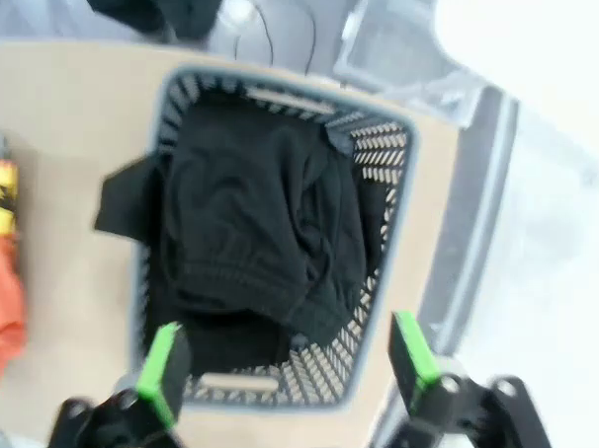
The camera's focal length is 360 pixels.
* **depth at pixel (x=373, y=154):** 37.6 cm
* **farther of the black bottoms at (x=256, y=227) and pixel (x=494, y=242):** pixel (x=494, y=242)
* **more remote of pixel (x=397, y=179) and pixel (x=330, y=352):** pixel (x=330, y=352)
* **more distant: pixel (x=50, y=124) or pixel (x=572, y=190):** pixel (x=572, y=190)
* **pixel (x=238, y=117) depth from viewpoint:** 25.7 cm
